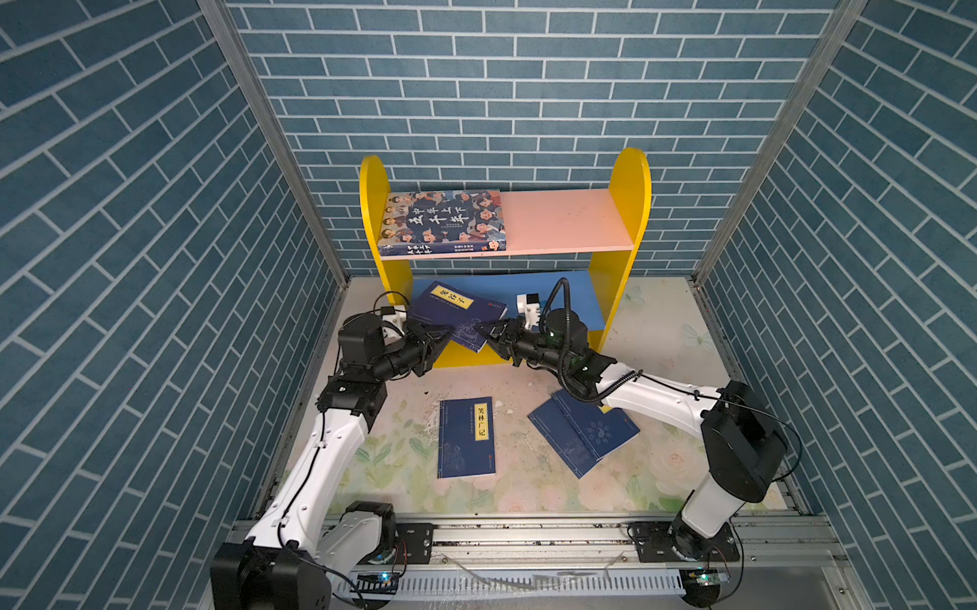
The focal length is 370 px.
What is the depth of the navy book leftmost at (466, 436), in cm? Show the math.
Edge pixels: (466, 396), (466, 477)
Actual span ≈ 19.0 cm
Span in pixels = 477 - 396 = 81 px
Distance = focal length * actual span / span in pixels = 370 * 19.0 / 81 = 86.8 cm
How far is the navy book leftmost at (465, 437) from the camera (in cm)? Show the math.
Edge pixels: (437, 437), (493, 437)
Actual span ≈ 13.2 cm
Span in pixels = 493 - 437 = 56 px
Distance = focal length * actual span / span in pixels = 370 * 13.2 / 56 = 87.2 cm
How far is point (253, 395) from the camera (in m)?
0.84
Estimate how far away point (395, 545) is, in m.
0.74
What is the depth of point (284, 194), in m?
0.98
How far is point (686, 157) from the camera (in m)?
0.97
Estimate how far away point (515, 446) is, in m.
0.89
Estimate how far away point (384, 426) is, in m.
0.92
